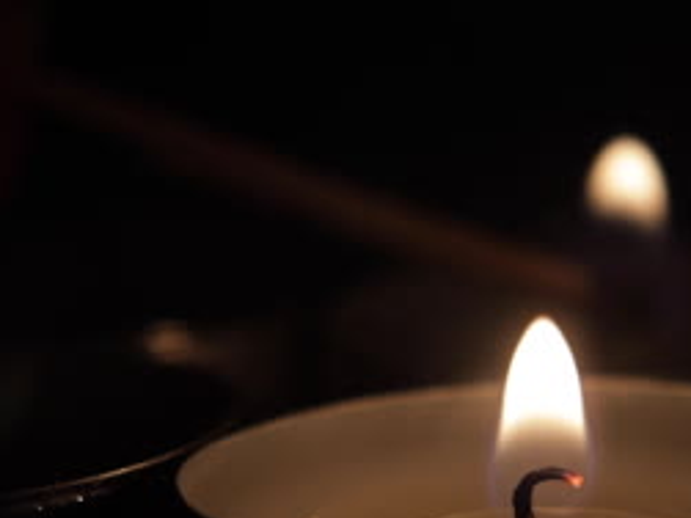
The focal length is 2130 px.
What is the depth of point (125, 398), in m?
0.112
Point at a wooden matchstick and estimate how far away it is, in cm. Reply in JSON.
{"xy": [315, 194], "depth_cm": 14.0}
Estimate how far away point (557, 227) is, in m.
0.173
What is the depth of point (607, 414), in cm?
9.7
